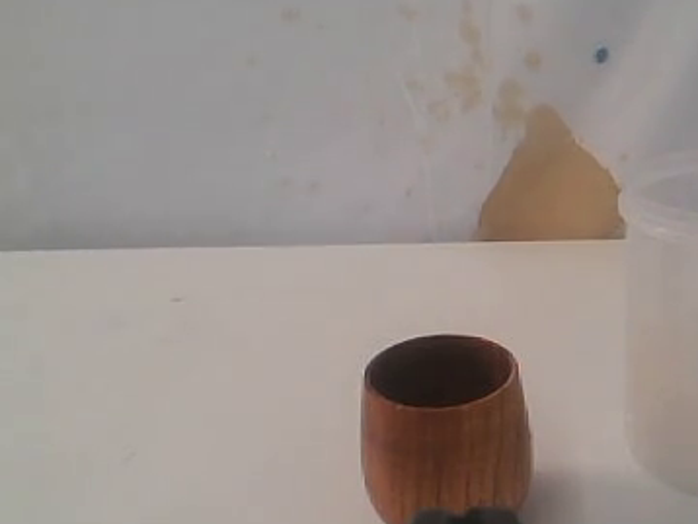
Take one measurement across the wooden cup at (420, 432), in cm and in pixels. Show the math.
Physical size ≈ 6.9 cm
Opposite edges: (361, 443), (526, 413)
Size in pixels = sqrt((526 - 361)^2 + (443 - 413)^2) = 168 px
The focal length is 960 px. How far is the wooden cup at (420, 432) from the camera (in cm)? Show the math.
Distance from the camera = focal length * physical size / size in pixels = 960 * 6.9 / 168 = 39.4 cm
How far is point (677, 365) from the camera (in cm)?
41.3
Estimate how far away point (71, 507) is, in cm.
46.3
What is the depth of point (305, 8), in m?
0.708
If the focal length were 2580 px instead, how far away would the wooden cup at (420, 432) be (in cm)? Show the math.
Distance from the camera = focal length * physical size / size in pixels = 2580 * 6.9 / 168 = 106.0 cm
